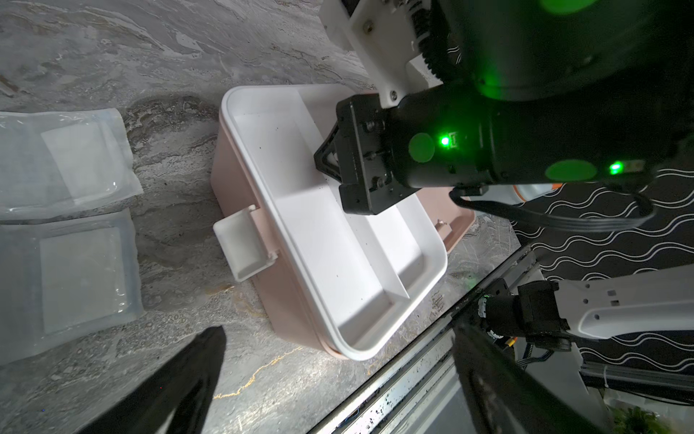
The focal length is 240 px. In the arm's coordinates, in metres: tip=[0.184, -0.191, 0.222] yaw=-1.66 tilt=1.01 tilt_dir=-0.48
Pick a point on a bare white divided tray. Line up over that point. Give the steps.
Bare white divided tray: pixel (367, 263)
Where the gripper would land: (239, 333)
Error right in the image ≈ 0.088 m
Error up in the image ≈ 0.057 m
Image right, in the arm's axes = (cos(yaw), sin(yaw)) = (cos(-1.66), sin(-1.66)) = (-0.089, -0.996)
Image up, in the arm's axes = (-sin(yaw), cos(yaw)) = (0.996, -0.089)
Move = error right * image right + error up * image up = 0.088 * (-0.089, -0.996) + 0.057 * (0.996, -0.089) = (0.049, -0.093) m
New position = tip + move = (0.184, -0.191) + (0.049, -0.093) = (0.233, -0.284) m
Length of the move = sqrt(0.049^2 + (-0.093)^2) = 0.105 m
Lined up before the move (within 0.02 m)? 0.105 >= 0.02, so no
